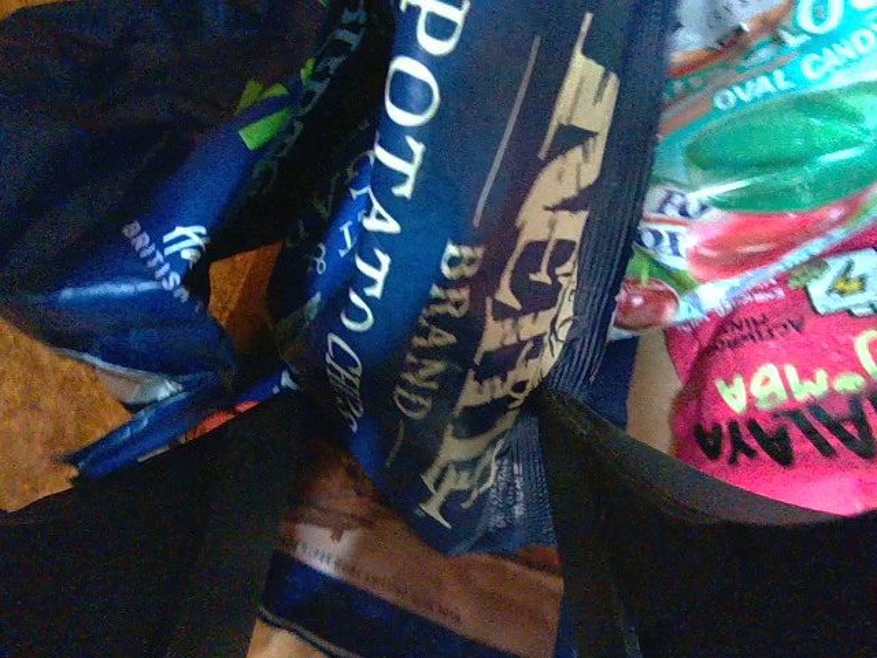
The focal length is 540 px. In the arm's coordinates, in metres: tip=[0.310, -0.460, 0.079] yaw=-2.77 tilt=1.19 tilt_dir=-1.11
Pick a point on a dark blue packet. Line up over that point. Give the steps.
Dark blue packet: pixel (467, 247)
Spot straight below the gripper: (417, 402)
Error right in the picture ≈ 0.025 m
Error up in the picture ≈ 0.015 m
Picture right, in the arm's axes = (cos(yaw), sin(yaw)) = (cos(-2.77), sin(-2.77)) = (-0.932, -0.363)
Picture up, in the arm's axes = (-sin(yaw), cos(yaw)) = (0.363, -0.932)
Move = error right · picture right + error up · picture up = 0.025 · (-0.932, -0.363) + 0.015 · (0.363, -0.932) = (-0.018, -0.023) m
New position = tip + move = (0.310, -0.460) + (-0.018, -0.023) = (0.292, -0.483) m
Length of the move = √((-0.018)² + (-0.023)²) = 0.029 m
Lined up to begin with (within 0.02 m)? 0.029 ≥ 0.02, so no
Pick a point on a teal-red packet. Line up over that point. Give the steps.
Teal-red packet: pixel (768, 165)
Spot straight below the gripper: (417, 402)
Error right in the picture ≈ 0.090 m
Error up in the picture ≈ 0.046 m
Picture right, in the arm's axes = (cos(yaw), sin(yaw)) = (cos(-2.77), sin(-2.77)) = (-0.932, -0.363)
Picture up, in the arm's axes = (-sin(yaw), cos(yaw)) = (0.363, -0.932)
Move = error right · picture right + error up · picture up = 0.090 · (-0.932, -0.363) + 0.046 · (0.363, -0.932) = (-0.067, -0.076) m
New position = tip + move = (0.310, -0.460) + (-0.067, -0.076) = (0.243, -0.536) m
Length of the move = √((-0.067)² + (-0.076)²) = 0.101 m
Lined up to begin with (within 0.02 m)? 0.101 ≥ 0.02, so no
